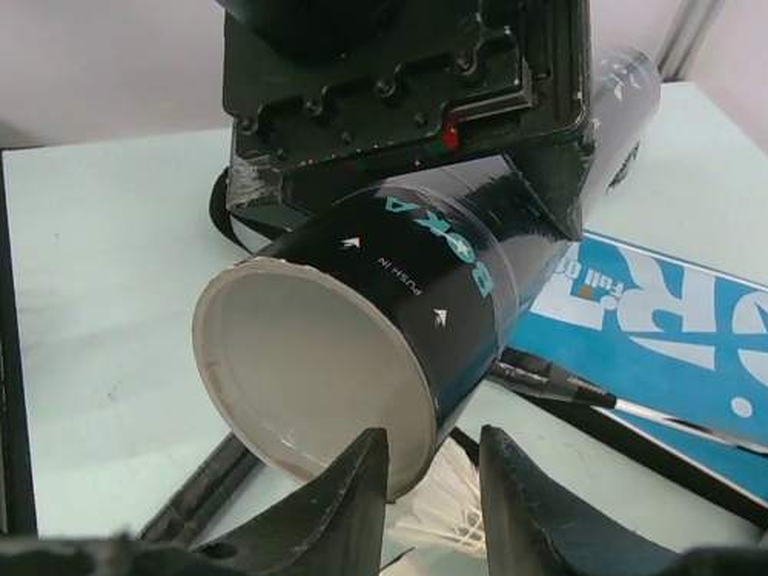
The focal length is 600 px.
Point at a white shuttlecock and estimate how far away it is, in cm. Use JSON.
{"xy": [446, 499], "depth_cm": 31.1}
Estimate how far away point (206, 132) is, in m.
0.504
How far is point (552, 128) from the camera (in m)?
0.136
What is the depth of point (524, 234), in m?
0.181
